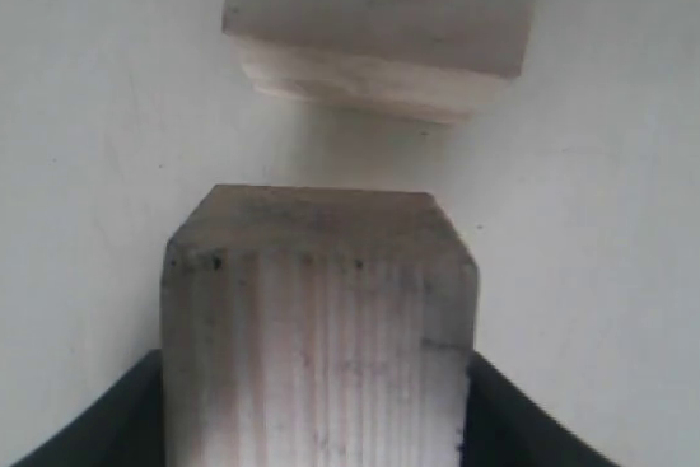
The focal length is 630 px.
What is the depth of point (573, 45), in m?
0.183
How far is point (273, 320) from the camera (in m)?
0.091
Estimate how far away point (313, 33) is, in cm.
12.5
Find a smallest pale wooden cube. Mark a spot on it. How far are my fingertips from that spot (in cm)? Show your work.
Where the fingertips would meet: at (307, 388), depth ≈ 12.0 cm
Smallest pale wooden cube: at (318, 307), depth ≈ 9.0 cm
Ahead = object depth - fingertip depth = 9.0 - 12.0 = -3.0 cm
Right of the fingertips ≈ 0.2 cm
Down from the fingertips ≈ -2.0 cm
Straight-line distance = sqrt(ahead^2 + right^2 + down^2) = sqrt((-3.0)^2 + 0.2^2 + (-2.0)^2) = 3.6 cm
